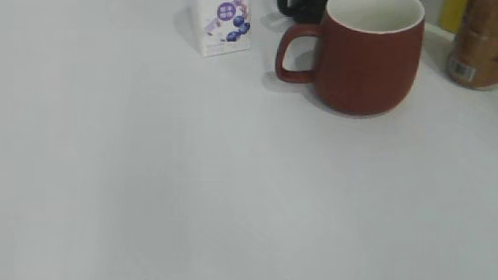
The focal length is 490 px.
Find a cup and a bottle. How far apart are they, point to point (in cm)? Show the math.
Cup: at (366, 82), depth: about 40.5 cm
Bottle: at (487, 46), depth: about 41.4 cm
Difference in the image plane: about 10.9 cm
Depth difference = 41.4 - 40.5 = 0.9 cm
Distance = sqrt(difference in the image plane^2 + depth difference^2) = sqrt(10.9^2 + 0.9^2) = 10.9 cm
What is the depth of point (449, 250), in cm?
33.2
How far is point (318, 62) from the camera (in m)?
0.421
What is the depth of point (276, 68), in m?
0.447
